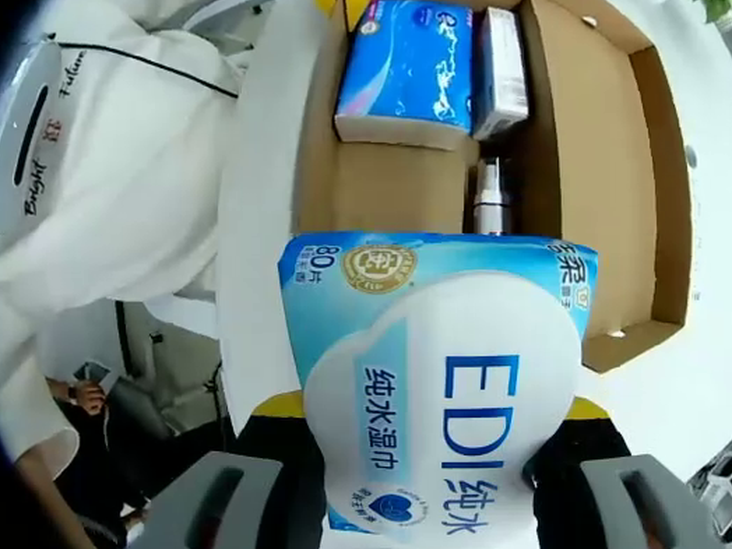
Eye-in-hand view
Q1. Give the depth of the spot at (573,119) relative to the camera. Report lengths in centimeters.
A1. Close to 14.1 cm.

Q2. What distance is the spot at (369,380) from the camera at? Report lengths in centimeters.
A2. Close to 6.7 cm.

Q3. Please report the distance between the lens and the spot at (664,232). Report lengths in centimeters.
A3. The camera is 15.9 cm from the spot at (664,232).

Q4. What's the camera depth reading for the spot at (278,239)? Report lengths in centimeters.
A4. 25.1 cm from the camera.

Q5. 40 cm: is the spot at (507,60) farther than that from the camera?
A5. No

Q6. I need the actual distance from the spot at (278,239) to the spot at (369,380), not the on-screen one. Report lengths in centimeters.
A6. Roughly 20.7 cm in a straight line.

Q7. From where this photo was taken, how far away is the spot at (355,263)? Report lengths in centimeters.
A7. I'd say 7.7 cm.

Q8. Tell me the distance from the camera to the spot at (267,119). Report lengths in centimeters.
A8. The camera is 24.4 cm from the spot at (267,119).

